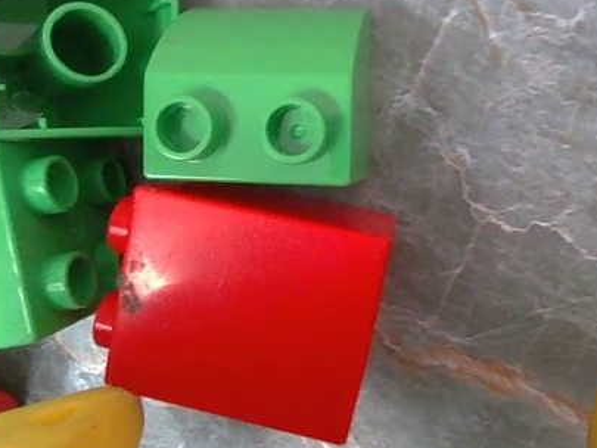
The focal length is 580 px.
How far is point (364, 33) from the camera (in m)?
0.100
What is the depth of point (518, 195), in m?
0.110
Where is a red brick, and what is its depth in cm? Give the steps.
Location: (249, 313)
Edges: (122, 274), (373, 331)
Apparent span = √((373 - 122)² + (331 - 274)²) = 257 px
Actual span ≈ 3.8 cm
Depth = focal length × actual span / apparent span = 580 × 3.8 / 257 = 8.6 cm
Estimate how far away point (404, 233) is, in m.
0.112
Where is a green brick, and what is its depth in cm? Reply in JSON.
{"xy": [258, 96], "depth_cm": 8.5}
